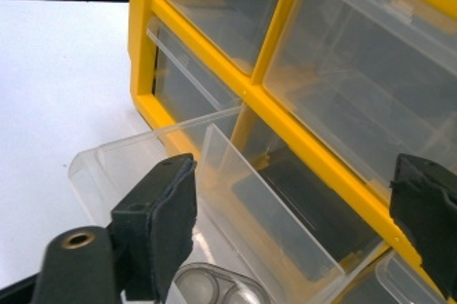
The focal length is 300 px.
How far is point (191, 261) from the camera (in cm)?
21.5
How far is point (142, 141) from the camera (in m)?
0.158
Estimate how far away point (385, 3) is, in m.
0.119
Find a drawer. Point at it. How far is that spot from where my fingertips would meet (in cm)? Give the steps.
Where the fingertips would meet: pixel (292, 170), depth ≈ 11.2 cm
Drawer: pixel (394, 82), depth ≈ 13.2 cm
Forward = object depth - fingertip depth = 13.2 - 11.2 = 2.0 cm
Right of the fingertips ≈ 4.7 cm
Down from the fingertips ≈ -3.8 cm
Distance = √(forward² + right² + down²) = √(2.0² + 4.7² + (-3.8)²) = 6.4 cm
